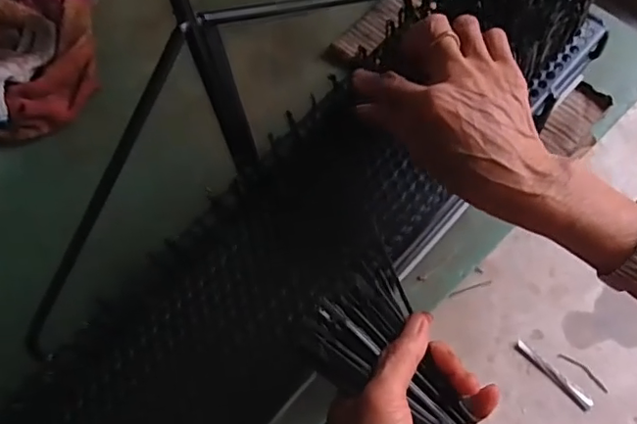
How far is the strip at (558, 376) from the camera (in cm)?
105.9
